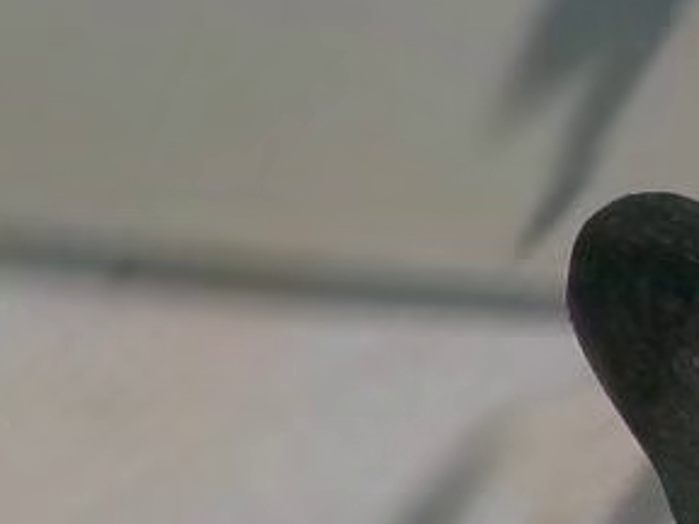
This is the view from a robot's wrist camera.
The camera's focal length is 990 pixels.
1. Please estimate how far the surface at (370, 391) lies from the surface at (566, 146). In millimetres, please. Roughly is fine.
Around 60 mm
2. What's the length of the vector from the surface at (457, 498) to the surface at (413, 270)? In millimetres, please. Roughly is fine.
Around 68 mm
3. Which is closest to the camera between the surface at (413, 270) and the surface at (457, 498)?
The surface at (413, 270)
